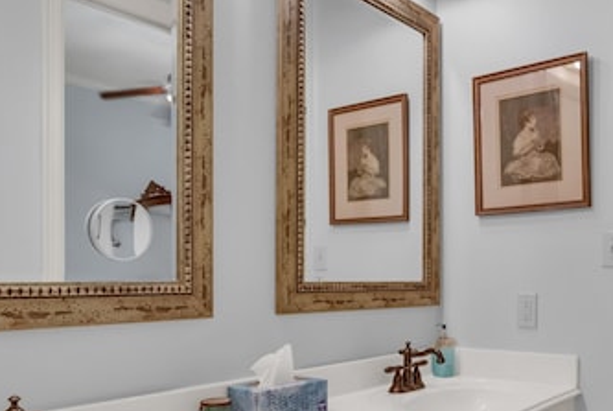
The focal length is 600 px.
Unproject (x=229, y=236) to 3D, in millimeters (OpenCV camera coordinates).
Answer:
(-187, 84, 1571)

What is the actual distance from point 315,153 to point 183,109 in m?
0.43

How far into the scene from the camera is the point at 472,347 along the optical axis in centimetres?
203

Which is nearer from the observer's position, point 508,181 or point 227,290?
point 227,290

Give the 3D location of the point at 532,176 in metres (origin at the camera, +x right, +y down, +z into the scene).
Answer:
(0.76, -0.10, 1.92)

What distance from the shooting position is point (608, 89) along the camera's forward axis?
5.84 feet

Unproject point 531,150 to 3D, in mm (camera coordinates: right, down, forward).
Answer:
(756, -189, 1941)

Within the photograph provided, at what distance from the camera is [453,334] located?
6.89 ft

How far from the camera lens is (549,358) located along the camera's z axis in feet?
5.89

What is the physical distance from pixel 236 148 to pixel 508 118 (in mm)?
973

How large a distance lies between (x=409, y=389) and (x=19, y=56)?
1281 mm

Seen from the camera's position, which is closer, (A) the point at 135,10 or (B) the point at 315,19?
(A) the point at 135,10

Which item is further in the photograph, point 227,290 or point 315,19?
point 315,19

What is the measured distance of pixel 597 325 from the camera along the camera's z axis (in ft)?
5.62

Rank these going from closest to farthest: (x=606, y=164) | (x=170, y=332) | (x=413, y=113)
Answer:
1. (x=170, y=332)
2. (x=606, y=164)
3. (x=413, y=113)

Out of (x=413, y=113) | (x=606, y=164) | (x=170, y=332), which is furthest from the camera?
(x=413, y=113)

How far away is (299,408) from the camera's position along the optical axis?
143cm

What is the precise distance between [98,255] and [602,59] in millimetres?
1542

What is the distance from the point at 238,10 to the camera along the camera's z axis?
5.43ft

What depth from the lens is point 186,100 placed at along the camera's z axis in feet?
4.96

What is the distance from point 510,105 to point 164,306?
1.32 m

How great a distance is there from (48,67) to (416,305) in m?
1.30

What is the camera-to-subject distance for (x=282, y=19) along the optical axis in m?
1.74
